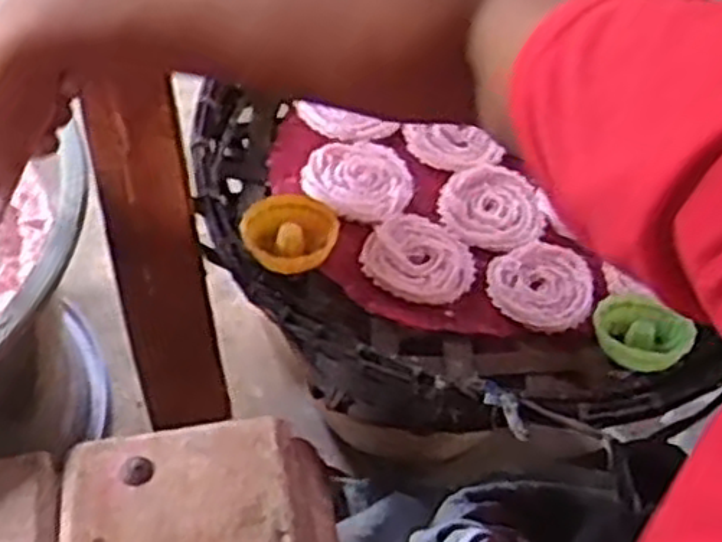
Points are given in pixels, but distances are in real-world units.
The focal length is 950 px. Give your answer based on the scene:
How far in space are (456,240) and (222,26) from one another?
0.877 feet

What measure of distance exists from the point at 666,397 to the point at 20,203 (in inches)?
18.97

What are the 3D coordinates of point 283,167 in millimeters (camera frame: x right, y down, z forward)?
(-57, -75, 696)

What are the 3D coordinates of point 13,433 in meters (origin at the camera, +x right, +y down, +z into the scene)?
(-0.329, 0.154, 0.907)

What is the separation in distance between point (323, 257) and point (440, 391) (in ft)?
0.414

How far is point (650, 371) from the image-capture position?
583mm

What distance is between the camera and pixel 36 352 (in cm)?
92.5

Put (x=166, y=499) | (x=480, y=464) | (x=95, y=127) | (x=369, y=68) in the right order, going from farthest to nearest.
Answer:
(x=480, y=464) → (x=95, y=127) → (x=166, y=499) → (x=369, y=68)

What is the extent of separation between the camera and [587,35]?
0.350 metres

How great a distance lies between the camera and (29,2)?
0.450m

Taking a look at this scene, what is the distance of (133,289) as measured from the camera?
0.684 m

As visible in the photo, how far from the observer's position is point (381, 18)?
0.427 meters

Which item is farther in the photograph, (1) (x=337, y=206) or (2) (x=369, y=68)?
(1) (x=337, y=206)

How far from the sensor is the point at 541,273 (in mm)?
636

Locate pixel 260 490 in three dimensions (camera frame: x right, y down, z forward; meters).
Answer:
(-0.055, 0.119, 0.514)

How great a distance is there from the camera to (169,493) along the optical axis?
0.513 metres

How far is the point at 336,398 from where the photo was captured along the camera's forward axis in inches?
23.10

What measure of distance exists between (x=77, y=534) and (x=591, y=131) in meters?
0.340

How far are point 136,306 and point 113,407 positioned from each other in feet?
0.856

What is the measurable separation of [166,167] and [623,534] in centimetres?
34.9

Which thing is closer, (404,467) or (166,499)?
(166,499)

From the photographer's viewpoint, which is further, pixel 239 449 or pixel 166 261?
pixel 166 261

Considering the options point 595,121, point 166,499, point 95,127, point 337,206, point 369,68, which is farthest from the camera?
point 337,206
